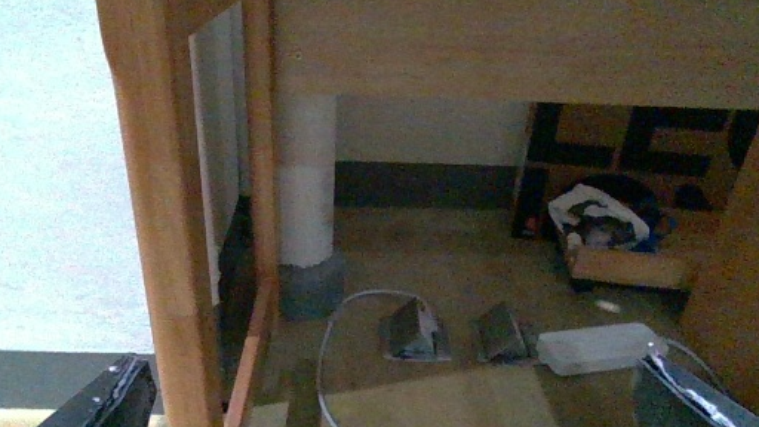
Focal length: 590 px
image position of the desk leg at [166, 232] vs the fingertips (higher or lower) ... higher
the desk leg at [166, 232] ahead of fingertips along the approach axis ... 233 mm
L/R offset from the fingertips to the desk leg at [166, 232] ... 112 mm left
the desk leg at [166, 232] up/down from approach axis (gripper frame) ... 94 mm down
